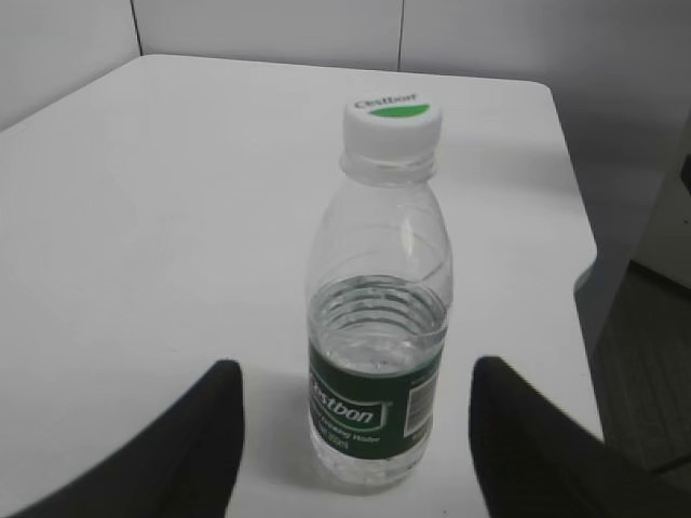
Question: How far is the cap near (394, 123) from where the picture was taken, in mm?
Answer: 159 millimetres.

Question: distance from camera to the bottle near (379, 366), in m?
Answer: 0.200 metres.

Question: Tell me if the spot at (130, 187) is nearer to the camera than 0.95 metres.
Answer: Yep.

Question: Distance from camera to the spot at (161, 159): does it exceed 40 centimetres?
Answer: Yep.

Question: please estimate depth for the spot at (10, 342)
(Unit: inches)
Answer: 12.6 inches.

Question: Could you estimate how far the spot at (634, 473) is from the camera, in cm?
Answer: 7.5 centimetres.

